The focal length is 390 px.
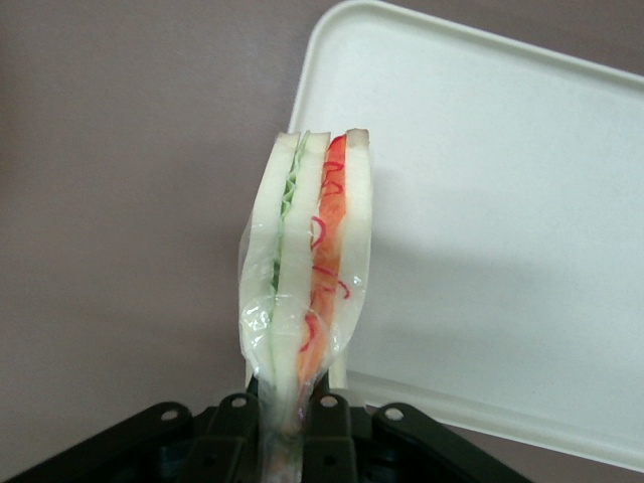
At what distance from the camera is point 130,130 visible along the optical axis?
0.877 ft

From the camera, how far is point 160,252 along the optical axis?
0.936ft

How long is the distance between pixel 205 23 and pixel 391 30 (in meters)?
0.120

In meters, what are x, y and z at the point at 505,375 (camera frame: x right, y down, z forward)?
(0.139, 0.099, 0.298)

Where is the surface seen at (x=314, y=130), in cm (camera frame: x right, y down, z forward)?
(-0.7, -7.8, 26.2)

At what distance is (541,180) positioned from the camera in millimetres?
266

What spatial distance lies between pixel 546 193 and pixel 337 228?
0.643ft

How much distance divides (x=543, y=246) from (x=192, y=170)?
25.3cm

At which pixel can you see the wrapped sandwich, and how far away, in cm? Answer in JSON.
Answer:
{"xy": [304, 273], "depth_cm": 13.5}

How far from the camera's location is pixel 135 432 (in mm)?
102

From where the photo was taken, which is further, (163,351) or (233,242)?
(163,351)

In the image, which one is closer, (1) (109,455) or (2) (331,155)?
(1) (109,455)

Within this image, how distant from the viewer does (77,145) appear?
0.270 m

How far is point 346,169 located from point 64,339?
10.82 inches

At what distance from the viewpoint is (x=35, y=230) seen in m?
0.284

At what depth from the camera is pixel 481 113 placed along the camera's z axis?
257mm

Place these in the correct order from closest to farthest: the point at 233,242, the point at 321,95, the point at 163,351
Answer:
the point at 321,95 → the point at 233,242 → the point at 163,351

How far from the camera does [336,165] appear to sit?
162mm
